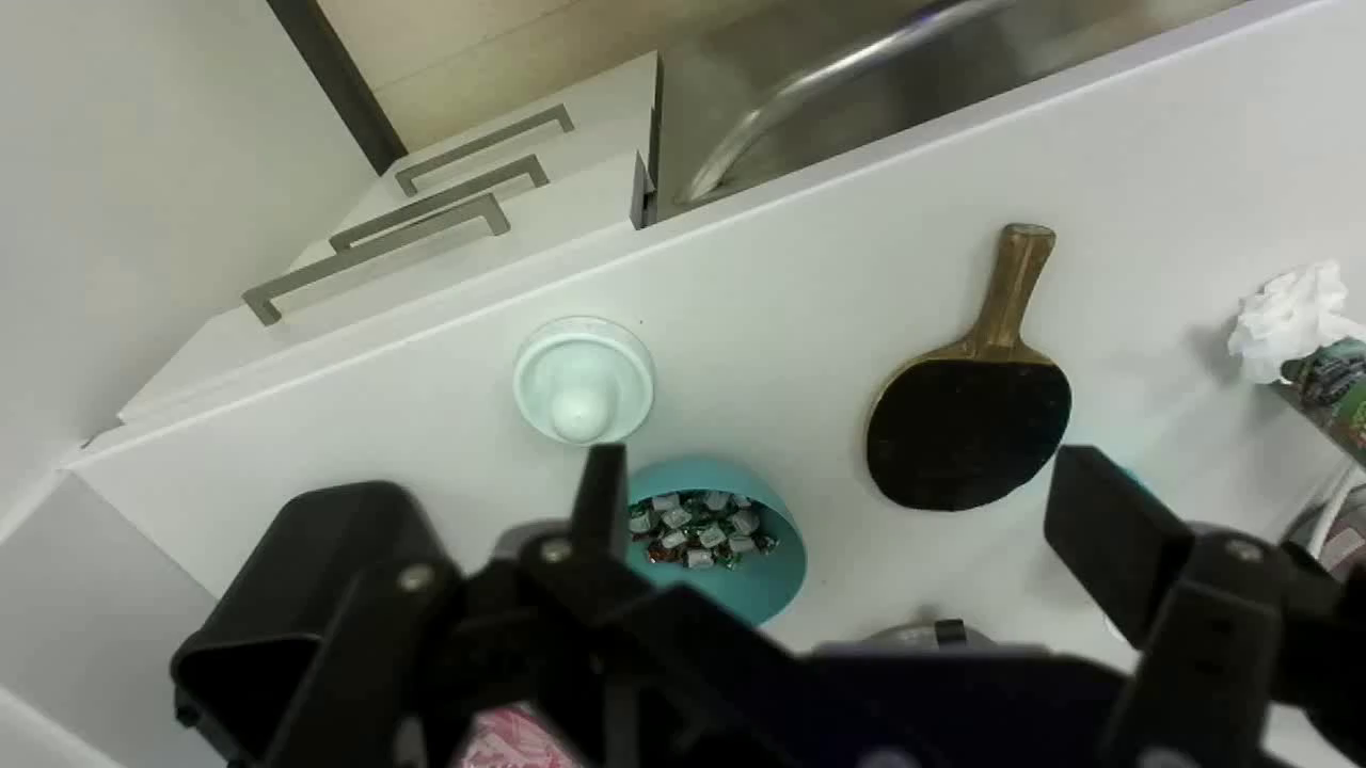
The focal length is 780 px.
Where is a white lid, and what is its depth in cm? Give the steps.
Location: (585, 382)
Opposite edges: (513, 381), (653, 381)
Size in pixels = 653 - 513 = 140 px
Actual size ≈ 9.9 cm
Distance from the camera = focal length · actual size / size in pixels = 780 · 9.9 / 140 = 55.2 cm
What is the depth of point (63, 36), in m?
0.762
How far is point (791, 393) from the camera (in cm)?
60.1
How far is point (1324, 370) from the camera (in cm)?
53.2
